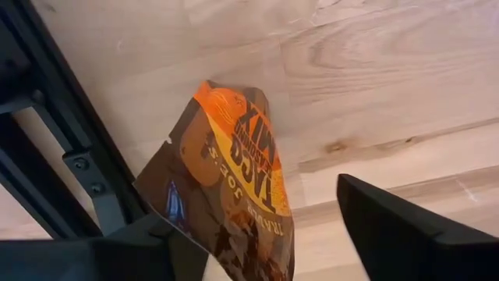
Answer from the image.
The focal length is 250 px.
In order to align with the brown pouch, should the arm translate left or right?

Going by the photo, left.

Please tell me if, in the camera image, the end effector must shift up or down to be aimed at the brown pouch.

Up, as the camera sees it.

